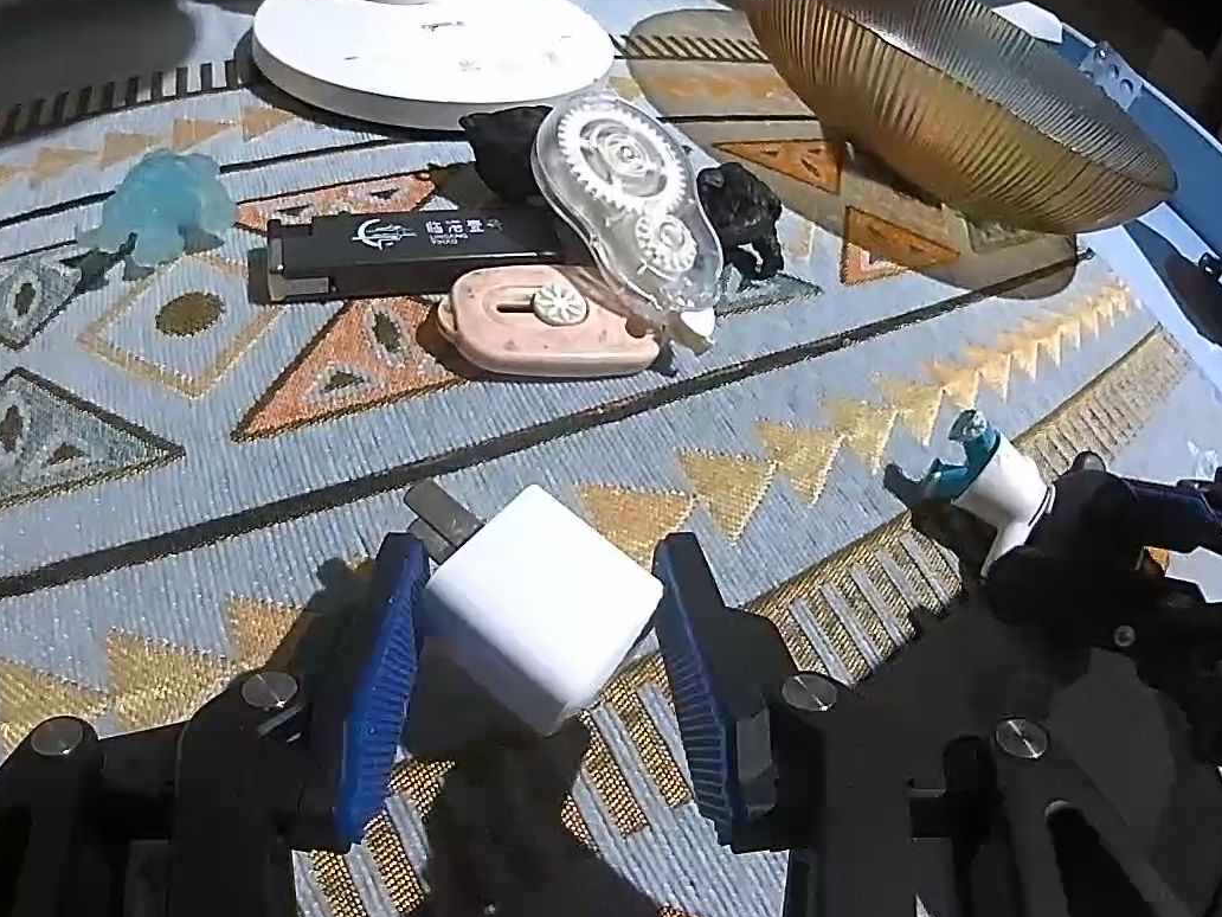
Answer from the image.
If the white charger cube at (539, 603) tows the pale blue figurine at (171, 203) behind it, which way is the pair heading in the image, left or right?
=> right
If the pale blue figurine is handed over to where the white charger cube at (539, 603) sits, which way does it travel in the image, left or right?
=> right
